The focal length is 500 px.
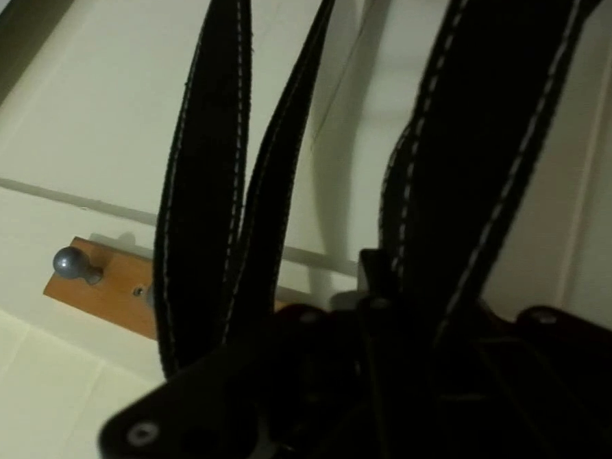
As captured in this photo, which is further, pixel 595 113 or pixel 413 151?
pixel 595 113

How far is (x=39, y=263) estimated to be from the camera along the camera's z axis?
366 millimetres

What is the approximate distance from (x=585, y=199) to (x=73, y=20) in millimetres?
524

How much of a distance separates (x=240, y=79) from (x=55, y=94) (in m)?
0.410

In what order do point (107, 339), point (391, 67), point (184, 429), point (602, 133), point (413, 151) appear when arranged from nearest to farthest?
point (184, 429) → point (413, 151) → point (602, 133) → point (107, 339) → point (391, 67)

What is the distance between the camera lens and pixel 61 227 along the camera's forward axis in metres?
0.373

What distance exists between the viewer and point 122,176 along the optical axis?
40.2 centimetres

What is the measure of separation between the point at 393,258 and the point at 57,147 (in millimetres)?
416

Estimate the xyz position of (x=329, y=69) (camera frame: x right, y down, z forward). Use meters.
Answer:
(0.017, -0.117, 0.366)

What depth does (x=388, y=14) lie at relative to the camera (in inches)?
14.40

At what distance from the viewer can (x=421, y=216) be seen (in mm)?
119

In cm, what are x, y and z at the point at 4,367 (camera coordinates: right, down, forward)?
(-21.6, 9.9, 35.6)

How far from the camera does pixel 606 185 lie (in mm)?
263

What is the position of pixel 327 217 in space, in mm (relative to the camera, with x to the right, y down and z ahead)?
(14, -8, 314)

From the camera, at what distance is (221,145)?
158 mm

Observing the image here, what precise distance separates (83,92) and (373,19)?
28.1 centimetres

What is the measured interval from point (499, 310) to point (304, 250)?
0.379 ft

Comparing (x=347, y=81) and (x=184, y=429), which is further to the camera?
(x=347, y=81)

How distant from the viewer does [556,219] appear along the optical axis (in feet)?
0.872

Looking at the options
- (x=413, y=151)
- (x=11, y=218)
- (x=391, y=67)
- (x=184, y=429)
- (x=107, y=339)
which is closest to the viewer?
(x=184, y=429)

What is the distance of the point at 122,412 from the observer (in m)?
0.089

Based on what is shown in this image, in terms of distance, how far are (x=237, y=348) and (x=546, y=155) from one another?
240mm
